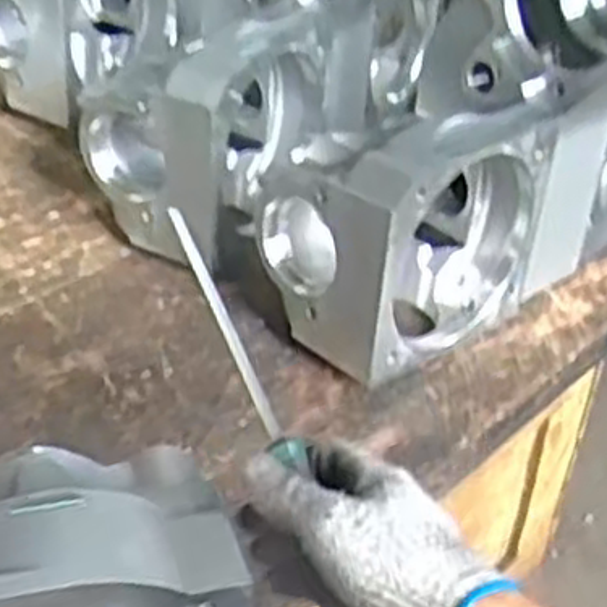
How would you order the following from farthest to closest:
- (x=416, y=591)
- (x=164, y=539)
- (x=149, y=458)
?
(x=149, y=458) → (x=164, y=539) → (x=416, y=591)

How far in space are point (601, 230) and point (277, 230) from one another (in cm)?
35.6

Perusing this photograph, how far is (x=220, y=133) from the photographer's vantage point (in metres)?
0.887

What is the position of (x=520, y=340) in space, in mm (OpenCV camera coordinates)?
(184, 32, 921)

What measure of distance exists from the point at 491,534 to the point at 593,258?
1.214 ft

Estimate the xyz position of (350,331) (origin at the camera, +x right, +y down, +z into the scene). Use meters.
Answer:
(0.035, 0.021, 0.815)

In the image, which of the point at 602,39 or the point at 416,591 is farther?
the point at 602,39

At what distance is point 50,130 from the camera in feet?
3.854

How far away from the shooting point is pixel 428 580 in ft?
1.459

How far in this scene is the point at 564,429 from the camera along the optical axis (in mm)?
1245

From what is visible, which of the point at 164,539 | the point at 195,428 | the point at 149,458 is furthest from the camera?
the point at 195,428

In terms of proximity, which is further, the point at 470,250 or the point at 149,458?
the point at 470,250

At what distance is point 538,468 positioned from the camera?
125.6cm

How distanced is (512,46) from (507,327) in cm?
23.1

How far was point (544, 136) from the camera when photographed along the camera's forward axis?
0.853 meters

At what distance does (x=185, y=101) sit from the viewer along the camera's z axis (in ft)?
2.821

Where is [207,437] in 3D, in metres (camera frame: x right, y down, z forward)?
(-0.070, 0.098, 0.794)

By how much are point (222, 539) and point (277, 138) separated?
1.983 ft

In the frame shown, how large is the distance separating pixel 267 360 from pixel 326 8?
1.089ft

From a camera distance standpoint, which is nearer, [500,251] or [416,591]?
[416,591]

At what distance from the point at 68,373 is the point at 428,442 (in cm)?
27.9

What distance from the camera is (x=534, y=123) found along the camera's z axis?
85.1 cm

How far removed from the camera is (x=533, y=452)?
4.032 ft
